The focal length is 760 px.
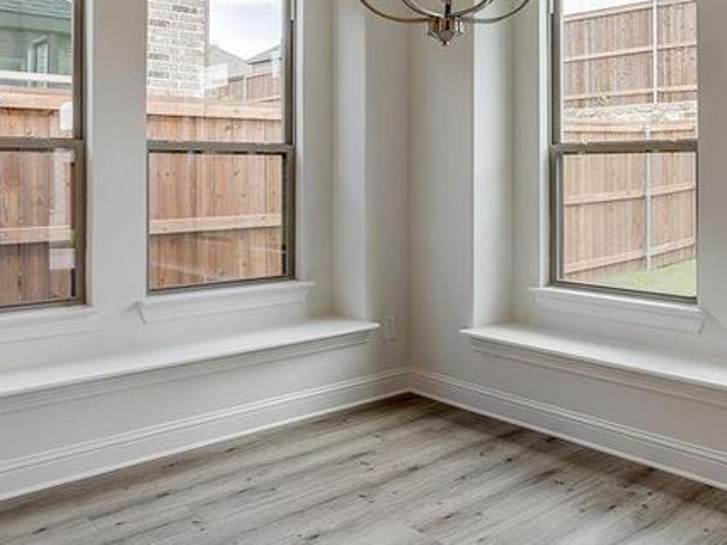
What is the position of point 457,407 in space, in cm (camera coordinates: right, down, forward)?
(53, 73, 423)

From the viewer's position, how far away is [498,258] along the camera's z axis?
13.6ft

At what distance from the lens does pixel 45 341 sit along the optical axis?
356cm

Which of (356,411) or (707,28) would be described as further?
(356,411)

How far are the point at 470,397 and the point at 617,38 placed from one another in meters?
2.05

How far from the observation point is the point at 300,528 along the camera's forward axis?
2916 millimetres

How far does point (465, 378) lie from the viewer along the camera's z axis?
4.20 metres

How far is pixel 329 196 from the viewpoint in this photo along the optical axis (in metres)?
4.44

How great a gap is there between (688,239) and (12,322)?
9.99 ft

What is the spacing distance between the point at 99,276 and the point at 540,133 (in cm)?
233

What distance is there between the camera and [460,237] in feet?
13.5

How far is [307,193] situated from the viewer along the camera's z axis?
4338 mm

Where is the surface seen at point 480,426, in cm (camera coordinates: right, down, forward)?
(61, 77, 392)

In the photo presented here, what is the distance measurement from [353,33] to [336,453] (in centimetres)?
224

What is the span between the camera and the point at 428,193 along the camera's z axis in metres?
4.31

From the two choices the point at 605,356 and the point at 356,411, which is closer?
the point at 605,356

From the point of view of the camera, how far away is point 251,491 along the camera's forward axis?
3263 millimetres

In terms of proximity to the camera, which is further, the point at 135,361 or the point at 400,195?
the point at 400,195

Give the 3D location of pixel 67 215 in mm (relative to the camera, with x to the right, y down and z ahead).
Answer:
(-1352, -279, 3635)

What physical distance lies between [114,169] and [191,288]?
0.74m

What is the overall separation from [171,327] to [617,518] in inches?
88.8
